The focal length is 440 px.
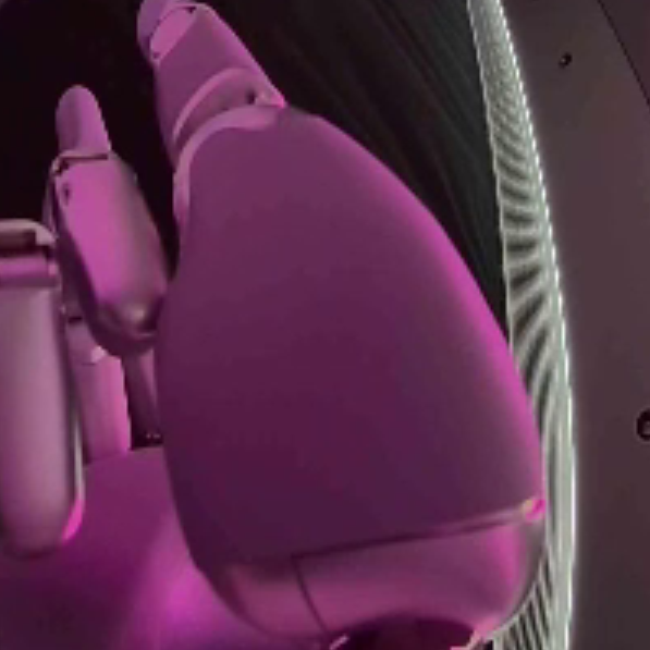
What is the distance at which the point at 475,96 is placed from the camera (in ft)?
6.482

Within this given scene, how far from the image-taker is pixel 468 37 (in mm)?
2321

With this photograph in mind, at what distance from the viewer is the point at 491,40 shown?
227.2cm

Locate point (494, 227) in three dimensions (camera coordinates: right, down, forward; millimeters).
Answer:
(657, -268, 1646)

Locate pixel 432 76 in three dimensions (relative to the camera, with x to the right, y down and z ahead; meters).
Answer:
(0.455, -0.745, 1.609)

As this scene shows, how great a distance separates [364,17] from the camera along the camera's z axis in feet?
4.303

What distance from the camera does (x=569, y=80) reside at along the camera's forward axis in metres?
1.823

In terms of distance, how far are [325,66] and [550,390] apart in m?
1.028

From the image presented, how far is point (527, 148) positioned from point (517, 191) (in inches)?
8.03

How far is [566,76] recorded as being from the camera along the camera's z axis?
1.837 m

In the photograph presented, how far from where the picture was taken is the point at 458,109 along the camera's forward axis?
1.726 m

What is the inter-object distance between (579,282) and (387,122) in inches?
33.71

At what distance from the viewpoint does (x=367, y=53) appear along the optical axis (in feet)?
4.080

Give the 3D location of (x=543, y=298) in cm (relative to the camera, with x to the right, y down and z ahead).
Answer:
(77.7, -4.0, 151.4)

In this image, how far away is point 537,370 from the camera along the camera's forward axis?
138.2 centimetres
